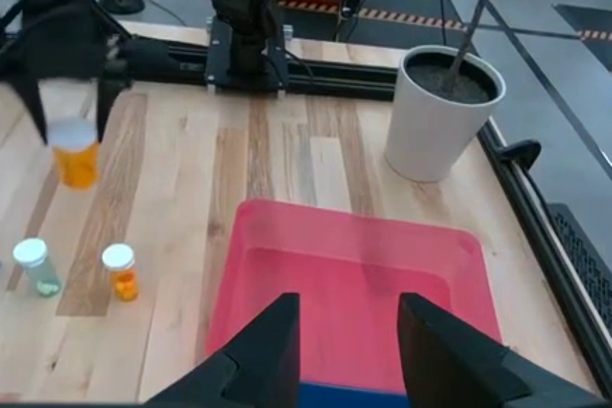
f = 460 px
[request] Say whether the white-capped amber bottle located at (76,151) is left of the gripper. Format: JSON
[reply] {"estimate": true}
